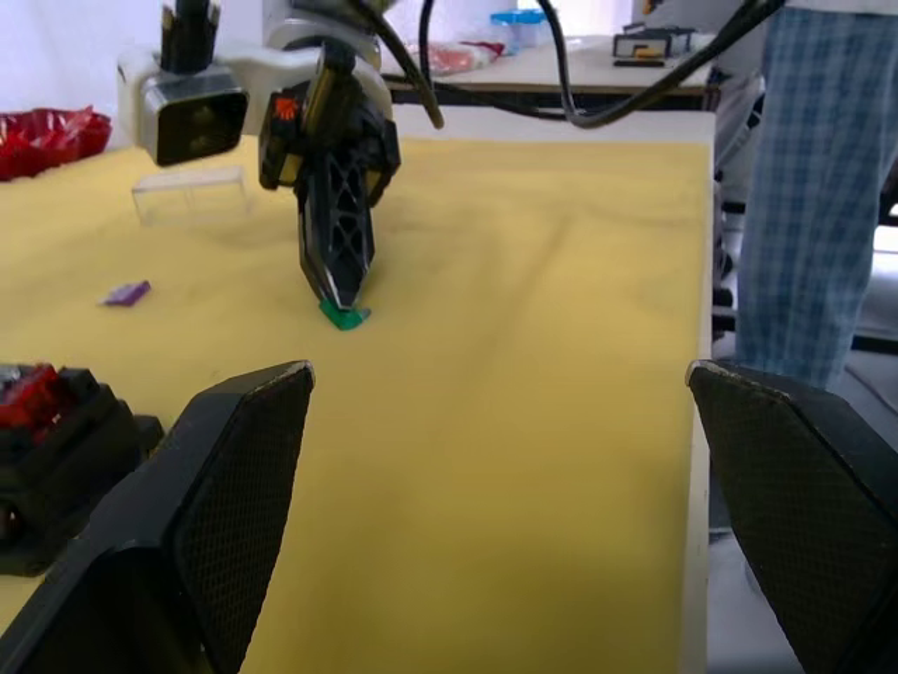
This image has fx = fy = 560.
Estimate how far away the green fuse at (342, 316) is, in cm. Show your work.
True size ≈ 1.7 cm
Edge pixels: (324, 312), (362, 321)
Apparent size = sqrt((362 - 324)^2 + (321 - 312)^2) = 39 px
Distance from the camera = focal length * true size / apparent size = 560 * 1.7 / 39 = 24.4 cm
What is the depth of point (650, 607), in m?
0.121
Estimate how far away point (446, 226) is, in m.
0.312
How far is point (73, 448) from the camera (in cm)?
14.0
